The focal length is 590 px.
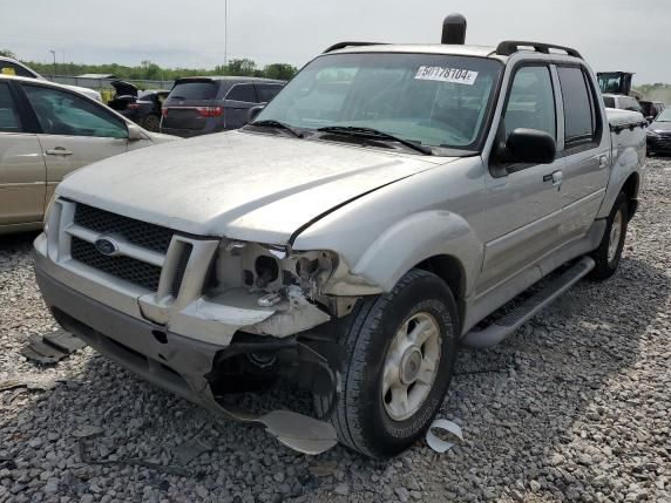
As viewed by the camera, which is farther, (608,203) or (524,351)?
(608,203)

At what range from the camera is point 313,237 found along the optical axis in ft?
7.09

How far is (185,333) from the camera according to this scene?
220cm

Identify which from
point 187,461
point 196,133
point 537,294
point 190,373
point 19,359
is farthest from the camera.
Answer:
point 196,133

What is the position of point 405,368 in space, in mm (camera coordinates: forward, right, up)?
(2617, 308, -517)

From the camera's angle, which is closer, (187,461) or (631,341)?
(187,461)

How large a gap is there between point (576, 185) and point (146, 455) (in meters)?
3.15

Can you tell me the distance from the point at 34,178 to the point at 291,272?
377cm

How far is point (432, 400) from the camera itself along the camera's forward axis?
2.86m

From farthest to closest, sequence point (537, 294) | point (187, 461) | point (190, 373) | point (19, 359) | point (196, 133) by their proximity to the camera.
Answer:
1. point (196, 133)
2. point (537, 294)
3. point (19, 359)
4. point (187, 461)
5. point (190, 373)

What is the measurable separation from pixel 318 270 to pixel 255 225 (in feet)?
0.97

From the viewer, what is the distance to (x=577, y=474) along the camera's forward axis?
2.74m

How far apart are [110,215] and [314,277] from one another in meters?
0.99

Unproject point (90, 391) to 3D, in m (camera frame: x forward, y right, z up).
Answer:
(3.15, -1.30, -0.74)

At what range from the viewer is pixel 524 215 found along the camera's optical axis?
3.39 meters

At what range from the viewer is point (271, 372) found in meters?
2.48

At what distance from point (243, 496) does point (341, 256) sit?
1118 millimetres

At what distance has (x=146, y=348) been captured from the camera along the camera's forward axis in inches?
91.6

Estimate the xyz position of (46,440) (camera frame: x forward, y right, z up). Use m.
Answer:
(2.75, -1.33, -0.87)

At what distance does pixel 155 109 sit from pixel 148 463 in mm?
13771

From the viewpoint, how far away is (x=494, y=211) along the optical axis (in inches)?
121

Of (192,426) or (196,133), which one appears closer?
(192,426)

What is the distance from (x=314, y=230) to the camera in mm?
2185
